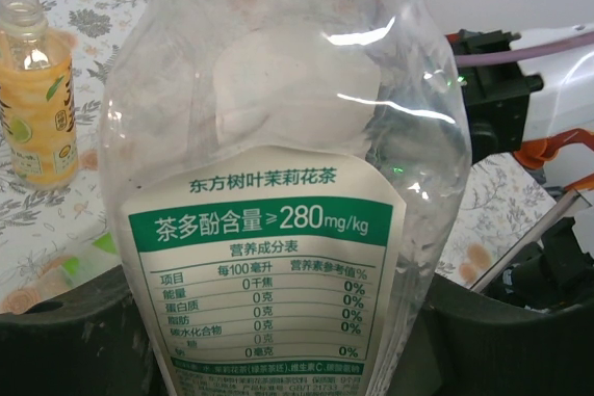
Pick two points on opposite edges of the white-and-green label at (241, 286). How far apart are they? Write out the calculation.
Physical span ~ 4.6 cm
Edges: (141, 288), (390, 285)
Span in the image = sqrt((390 - 141)**2 + (288 - 285)**2) = 249 px
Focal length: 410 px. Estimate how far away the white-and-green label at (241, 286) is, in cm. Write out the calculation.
Distance from the camera = focal length * physical span / span in the image = 410 * 4.6 / 249 = 7.6 cm
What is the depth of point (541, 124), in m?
0.265
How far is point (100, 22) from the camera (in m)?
0.599
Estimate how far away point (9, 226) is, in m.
0.402
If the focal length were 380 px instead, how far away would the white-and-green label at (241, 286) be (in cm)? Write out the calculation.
Distance from the camera = focal length * physical span / span in the image = 380 * 4.6 / 249 = 7.0 cm
